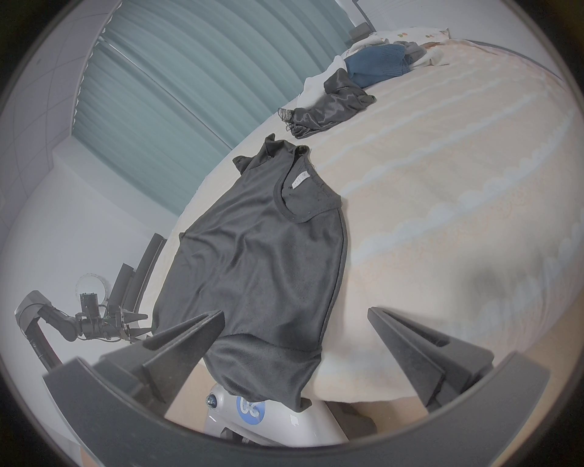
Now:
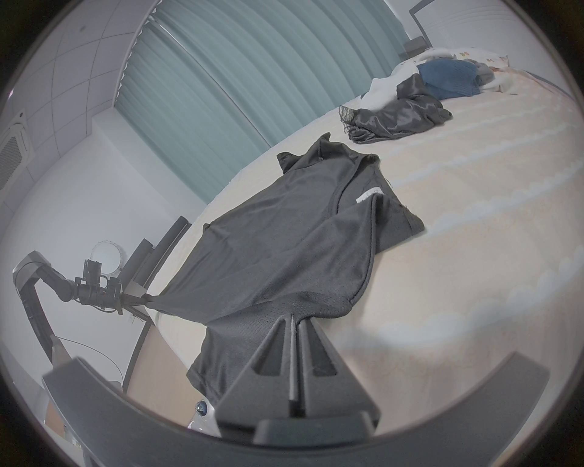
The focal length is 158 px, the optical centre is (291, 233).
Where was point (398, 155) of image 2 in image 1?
[324, 143]
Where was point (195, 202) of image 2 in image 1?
[166, 216]
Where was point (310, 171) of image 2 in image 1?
[261, 169]
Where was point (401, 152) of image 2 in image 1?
[327, 141]
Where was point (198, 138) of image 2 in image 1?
[159, 152]
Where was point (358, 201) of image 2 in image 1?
[293, 186]
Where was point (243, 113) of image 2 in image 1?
[200, 120]
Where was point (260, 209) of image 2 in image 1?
[224, 209]
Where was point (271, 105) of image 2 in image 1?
[226, 109]
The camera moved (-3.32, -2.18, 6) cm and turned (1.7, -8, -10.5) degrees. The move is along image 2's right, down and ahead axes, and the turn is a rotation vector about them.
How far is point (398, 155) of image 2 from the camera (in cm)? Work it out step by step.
In image 1: (324, 143)
Lens distortion: too large to triangulate
Depth by eye ≈ 18.7 cm
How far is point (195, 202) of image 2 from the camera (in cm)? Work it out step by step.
In image 1: (166, 216)
Lens distortion: too large to triangulate
Depth by eye ≈ 236.3 cm
